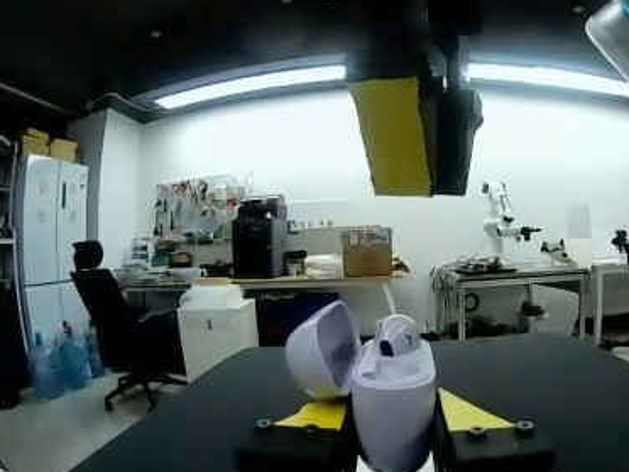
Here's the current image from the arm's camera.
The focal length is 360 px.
Pixel (313, 141) has a depth from the camera of 3.27 m.
The vector from pixel (131, 411) to pixel (295, 435) has a length of 2.46 m.
Comparing pixel (286, 163) and pixel (295, 435), the more distant object is pixel (286, 163).
Taking depth into account, pixel (557, 88) and pixel (286, 163) are 2.82 m apart.
The distance from the camera to pixel (570, 82) is 2.40 m.
The direct distance between pixel (570, 82) and pixel (503, 445) works out to 3.54 m.
The distance from the camera to pixel (557, 88) is 2.78 m.
Pixel (503, 445) is at a depth of 0.06 m.
